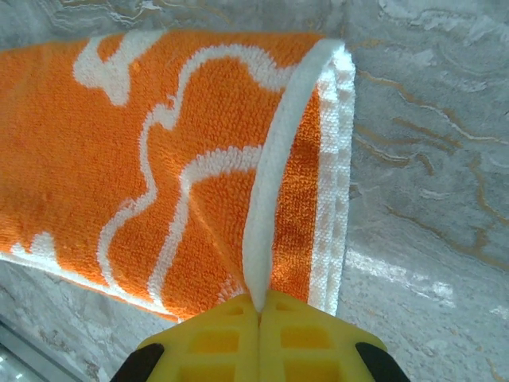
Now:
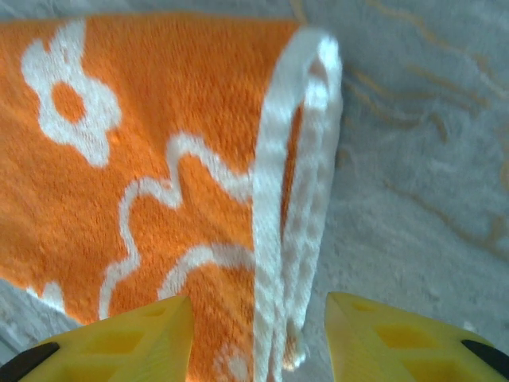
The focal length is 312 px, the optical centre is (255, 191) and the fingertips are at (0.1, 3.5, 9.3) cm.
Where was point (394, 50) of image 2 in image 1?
[384, 108]
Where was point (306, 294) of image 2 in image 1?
[334, 303]
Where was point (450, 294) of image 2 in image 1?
[451, 293]
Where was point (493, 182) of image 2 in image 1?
[472, 204]
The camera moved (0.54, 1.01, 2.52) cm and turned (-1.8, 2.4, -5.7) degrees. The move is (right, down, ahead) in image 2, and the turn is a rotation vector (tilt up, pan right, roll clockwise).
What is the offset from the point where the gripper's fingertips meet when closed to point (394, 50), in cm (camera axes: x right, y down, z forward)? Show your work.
Match in image 1: (384, 108)
Lens distortion: small
Corrected for the turn = (384, 108) rotated by (1.8, -2.4, 5.7) degrees = (378, 111)
Disparity in y = 111 - 50 = 61 px
Pixels from centre = 111 - 191 = -80 px
Depth = (focal length × move down - pixels from centre × move ahead) / disparity = (312 × 1.01 - (-80) × 2.52) / 61 = (315.12 - (-201.6)) / 61 = 516.72 / 61 = 8.5 cm
Right of the camera = (x - centre x) × depth / focal length = (394 - 255) × 8.5 / 312 = 3.8 cm
Down from the camera = (y - centre y) × depth / focal length = (50 - 191) × 8.5 / 312 = -3.8 cm
Offset = (right, down, depth) - fingertips = (3.8, -3.8, 8.5) - (0.1, 3.5, 9.3) = (3.7, -7.3, -0.8) cm
Would the fingertips close on that exact spot? no
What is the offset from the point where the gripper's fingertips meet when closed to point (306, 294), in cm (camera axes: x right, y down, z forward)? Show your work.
Match in image 1: (334, 303)
Lens distortion: small
Corrected for the turn = (334, 303) rotated by (1.8, -2.4, 5.7) degrees = (309, 298)
Disparity in y = 298 - 294 = 4 px, too small to triangulate
Estimated depth ≈ 10.6 cm
Right of the camera = (x - centre x) × depth / focal length = (306 - 255) × 10.6 / 312 = 1.7 cm
Down from the camera = (y - centre y) × depth / focal length = (294 - 191) × 10.6 / 312 = 3.5 cm
Offset = (right, down, depth) - fingertips = (1.7, 3.5, 10.6) - (0.1, 3.5, 9.3) = (1.6, 0.0, 1.3) cm
Would the fingertips close on that exact spot? maybe
